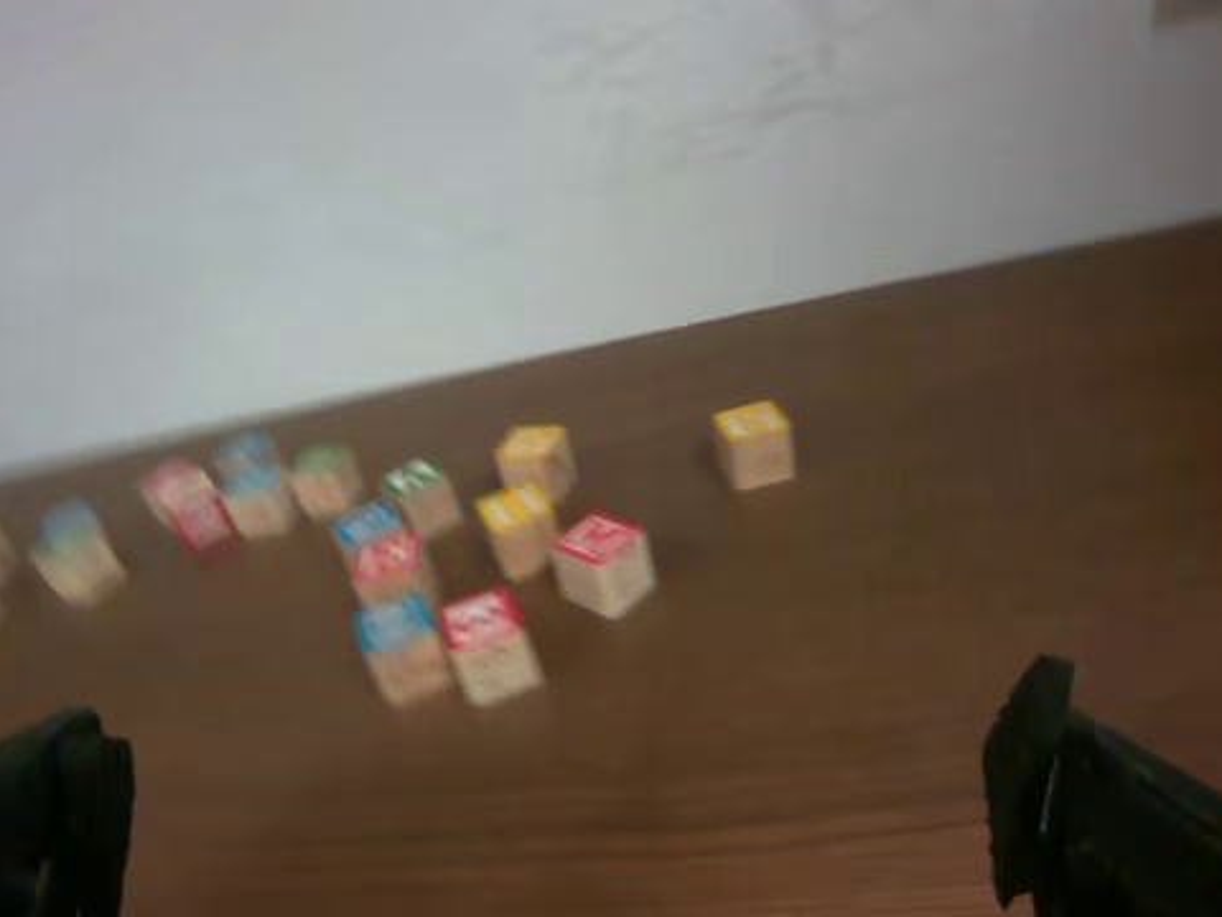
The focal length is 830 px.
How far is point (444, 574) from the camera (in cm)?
42.3
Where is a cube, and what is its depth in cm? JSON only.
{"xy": [482, 622], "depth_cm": 33.7}
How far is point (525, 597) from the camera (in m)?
0.391
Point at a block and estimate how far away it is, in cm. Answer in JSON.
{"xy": [602, 551], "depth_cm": 35.7}
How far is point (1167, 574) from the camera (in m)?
0.305
